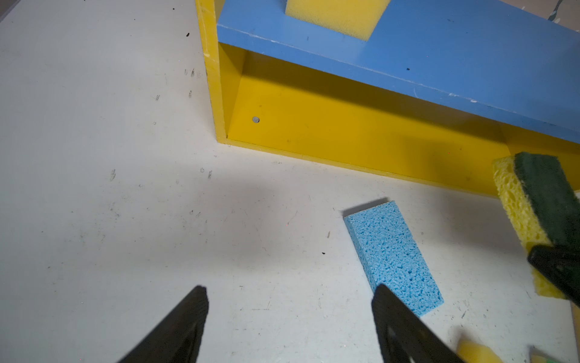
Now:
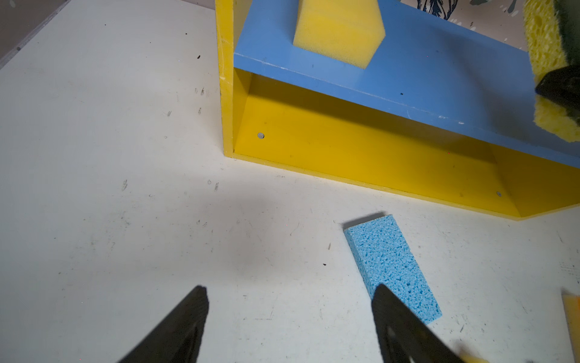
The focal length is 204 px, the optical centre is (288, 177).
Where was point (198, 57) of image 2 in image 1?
[187, 35]
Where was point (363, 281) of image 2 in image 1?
[363, 269]
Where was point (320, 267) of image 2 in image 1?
[319, 256]
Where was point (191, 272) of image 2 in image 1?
[186, 264]
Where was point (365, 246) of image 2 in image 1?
[366, 234]
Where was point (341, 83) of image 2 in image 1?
[339, 58]
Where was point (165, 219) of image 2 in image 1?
[157, 210]
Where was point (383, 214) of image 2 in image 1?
[385, 200]
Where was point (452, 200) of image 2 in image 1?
[458, 184]
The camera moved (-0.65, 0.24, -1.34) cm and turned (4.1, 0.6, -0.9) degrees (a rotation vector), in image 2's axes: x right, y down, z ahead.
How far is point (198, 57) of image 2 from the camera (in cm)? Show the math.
Same point in image 1: (187, 35)
Lens distortion: small, but non-square pixels can throw off triangulation
Depth ≈ 34.4 cm
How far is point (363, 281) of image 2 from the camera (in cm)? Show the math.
Same point in image 1: (363, 269)
Lens distortion: small, but non-square pixels can throw off triangulation
Depth ≈ 24.8 cm
